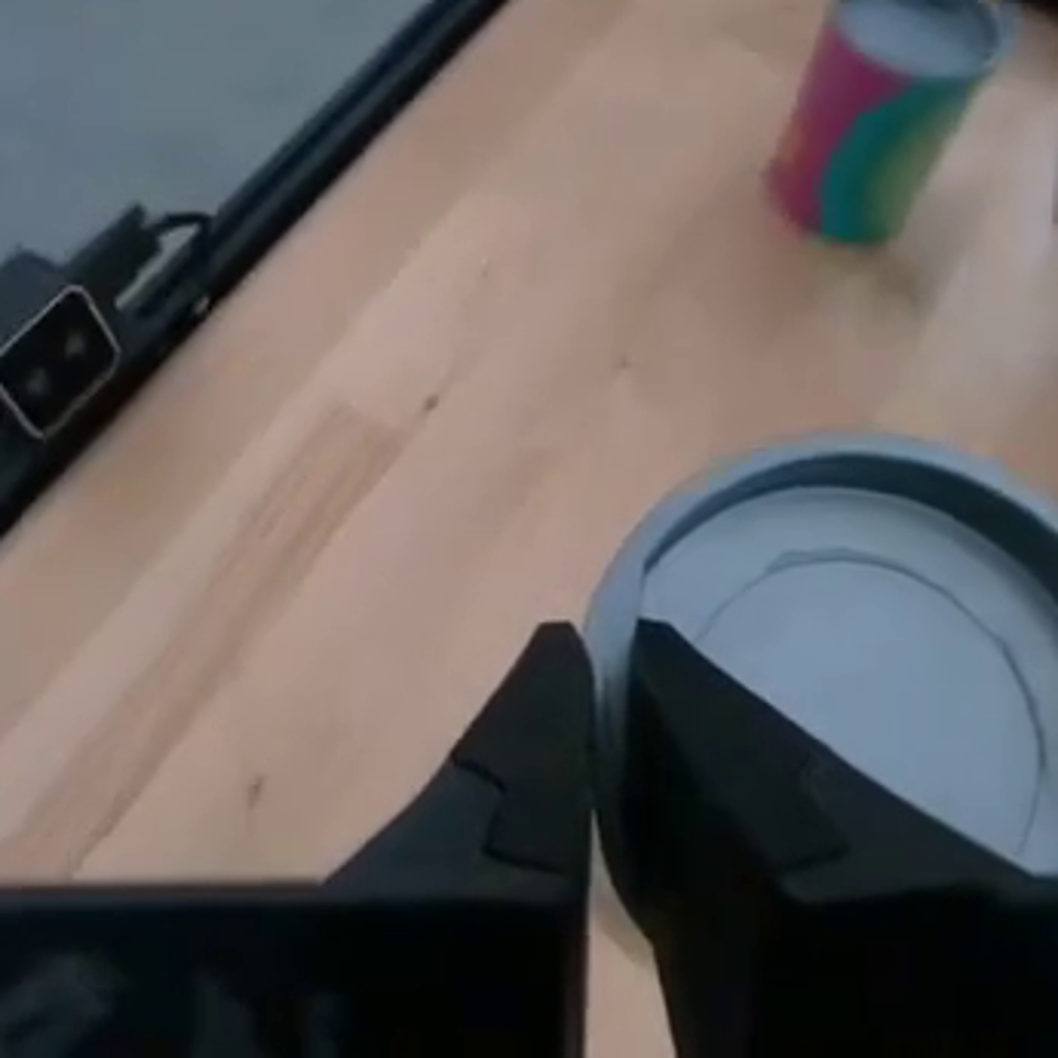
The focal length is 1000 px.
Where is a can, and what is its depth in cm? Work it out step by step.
Position in the image: (912, 47)
Endpoints: (815, 58), (946, 137)
Size in pixels = sqrt((946 - 815)**2 + (137 - 58)**2) = 153 px
Actual size ~ 5.6 cm
Distance from the camera = focal length * actual size / size in pixels = 1000 * 5.6 / 153 = 36.6 cm
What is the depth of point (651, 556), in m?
0.11
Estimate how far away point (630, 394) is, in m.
0.37
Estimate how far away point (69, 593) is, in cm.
32.7
